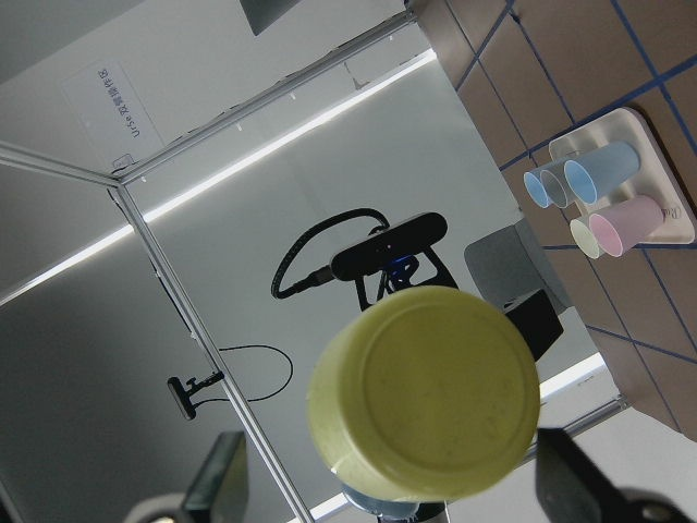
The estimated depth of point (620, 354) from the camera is 122 centimetres.
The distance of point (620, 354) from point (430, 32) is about 93 centimetres.
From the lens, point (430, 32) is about 130 centimetres away.
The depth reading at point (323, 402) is 17 centimetres.
